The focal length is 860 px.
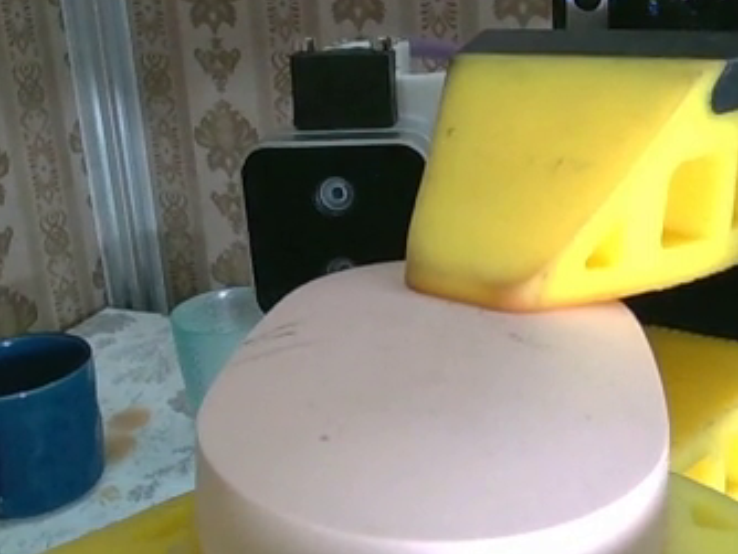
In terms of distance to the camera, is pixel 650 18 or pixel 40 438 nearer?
pixel 650 18

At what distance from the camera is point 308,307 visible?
0.088m

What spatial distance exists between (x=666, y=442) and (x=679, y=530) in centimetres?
1.1

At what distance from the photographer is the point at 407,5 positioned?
690mm

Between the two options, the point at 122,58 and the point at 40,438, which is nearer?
the point at 40,438

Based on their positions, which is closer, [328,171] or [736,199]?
[736,199]

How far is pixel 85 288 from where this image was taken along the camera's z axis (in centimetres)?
85.0

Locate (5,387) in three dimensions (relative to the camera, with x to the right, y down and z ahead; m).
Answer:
(-0.233, 0.070, 0.573)

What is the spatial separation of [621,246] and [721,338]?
2.23 inches

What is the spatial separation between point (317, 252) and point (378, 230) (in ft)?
0.048

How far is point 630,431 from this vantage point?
0.068 m

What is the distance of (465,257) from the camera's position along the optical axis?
8.9 centimetres

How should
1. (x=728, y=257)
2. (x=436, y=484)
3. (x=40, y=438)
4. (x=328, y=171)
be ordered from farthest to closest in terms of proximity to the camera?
1. (x=40, y=438)
2. (x=328, y=171)
3. (x=728, y=257)
4. (x=436, y=484)

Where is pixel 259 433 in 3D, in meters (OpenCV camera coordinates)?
(-0.008, 0.012, 0.069)

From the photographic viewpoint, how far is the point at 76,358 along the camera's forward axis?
0.565 metres

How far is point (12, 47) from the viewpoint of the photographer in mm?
735

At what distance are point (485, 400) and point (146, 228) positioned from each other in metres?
0.828

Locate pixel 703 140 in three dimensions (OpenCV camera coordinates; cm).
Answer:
(3.7, -1.5, 9.1)

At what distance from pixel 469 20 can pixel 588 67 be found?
24.06 inches

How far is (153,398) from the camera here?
670 mm

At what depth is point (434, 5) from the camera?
681 mm

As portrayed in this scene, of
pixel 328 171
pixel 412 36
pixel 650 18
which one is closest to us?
pixel 650 18
